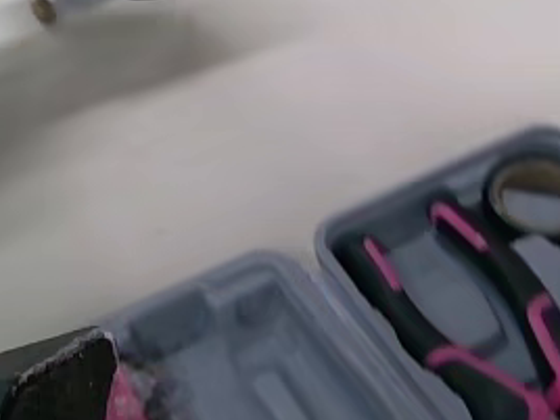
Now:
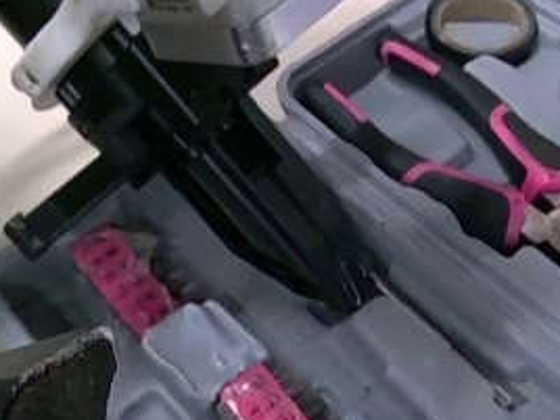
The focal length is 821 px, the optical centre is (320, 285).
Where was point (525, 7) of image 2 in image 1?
out of view
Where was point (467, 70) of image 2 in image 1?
[515, 248]
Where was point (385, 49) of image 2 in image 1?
[435, 211]
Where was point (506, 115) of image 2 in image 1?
[546, 308]
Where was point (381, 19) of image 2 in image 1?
[436, 179]
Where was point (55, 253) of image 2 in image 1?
hidden
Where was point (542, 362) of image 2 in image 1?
out of view
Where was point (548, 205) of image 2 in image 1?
out of view
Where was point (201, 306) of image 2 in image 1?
out of view
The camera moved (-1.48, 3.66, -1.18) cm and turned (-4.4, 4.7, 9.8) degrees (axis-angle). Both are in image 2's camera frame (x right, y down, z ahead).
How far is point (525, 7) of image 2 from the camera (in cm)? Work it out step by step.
Match in image 1: out of view, so can't triangulate
Depth by eye ~ 33.8 cm
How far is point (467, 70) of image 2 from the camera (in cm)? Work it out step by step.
Match in image 1: (515, 248)
Lens distortion: small
Corrected for the turn = (515, 248) rotated by (4.4, -4.7, -9.8) degrees = (432, 159)
Shift in y = 159 - 70 = 89 px
Pixels from centre = 159 - 285 = -126 px
Depth = (focal length * move down - pixels from centre * move ahead) / shift = (821 * 3.66 - (-126) * (-1.18)) / 89 = (3004.86 - 148.68) / 89 = 2856.18 / 89 = 32.1 cm
